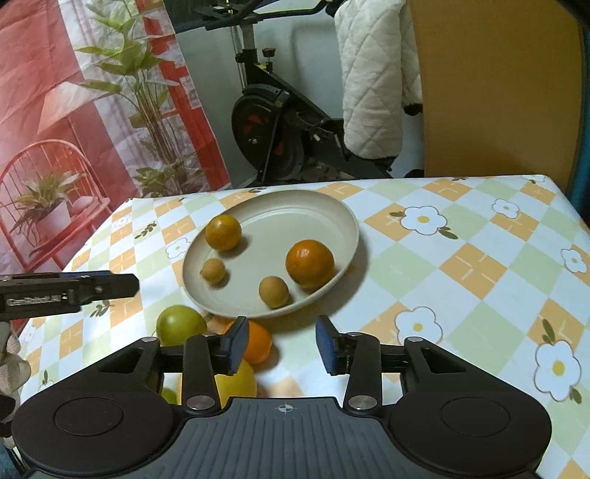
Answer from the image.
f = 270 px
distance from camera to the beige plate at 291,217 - 0.337 m
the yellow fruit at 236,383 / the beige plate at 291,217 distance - 0.222 m
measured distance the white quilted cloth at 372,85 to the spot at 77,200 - 0.983 m
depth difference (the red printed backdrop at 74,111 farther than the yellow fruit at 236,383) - 0.455 m
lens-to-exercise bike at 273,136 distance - 1.147 m
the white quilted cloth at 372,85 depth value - 0.531 m
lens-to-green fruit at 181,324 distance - 0.217 m
